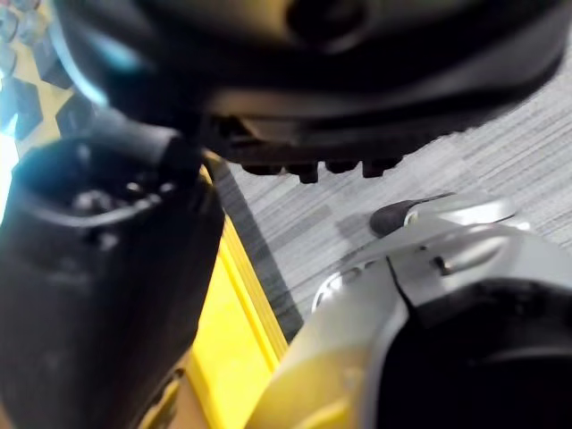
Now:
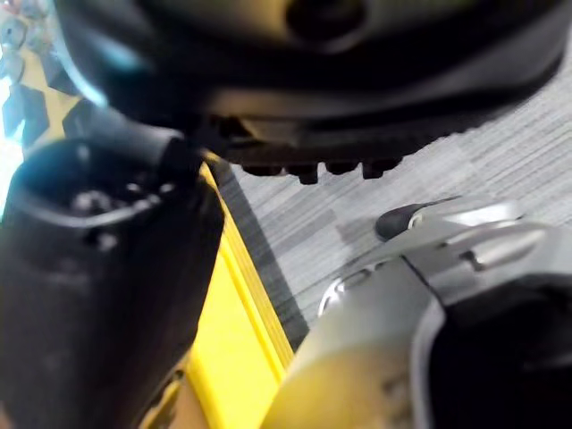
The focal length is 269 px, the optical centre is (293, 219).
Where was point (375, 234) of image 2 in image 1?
[370, 230]
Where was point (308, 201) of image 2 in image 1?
[304, 196]
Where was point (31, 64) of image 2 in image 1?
[24, 57]
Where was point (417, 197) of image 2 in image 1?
[411, 193]
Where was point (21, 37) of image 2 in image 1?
[13, 30]
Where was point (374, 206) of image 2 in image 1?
[368, 202]
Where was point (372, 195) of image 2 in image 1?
[366, 191]
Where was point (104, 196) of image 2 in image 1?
on the gripper
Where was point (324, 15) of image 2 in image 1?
on the gripper
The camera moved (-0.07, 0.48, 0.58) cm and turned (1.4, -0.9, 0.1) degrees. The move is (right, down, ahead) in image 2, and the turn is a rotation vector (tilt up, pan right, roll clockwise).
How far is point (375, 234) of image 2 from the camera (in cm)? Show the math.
Same point in image 1: (370, 230)
Lens distortion: small
With the camera's turn undone = (370, 230) rotated by (-1.4, 0.9, -0.1) degrees = (375, 237)
Disparity in y = 237 - 234 = 3 px, too small to triangulate
Depth by eye: about 56.1 cm
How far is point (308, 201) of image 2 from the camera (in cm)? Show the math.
Same point in image 1: (304, 196)
Lens distortion: small
With the camera's turn undone = (304, 196) rotated by (-1.4, 0.9, -0.1) degrees = (308, 203)
Disparity in y = 203 - 201 = 2 px, too small to triangulate
Depth by eye: about 61.9 cm
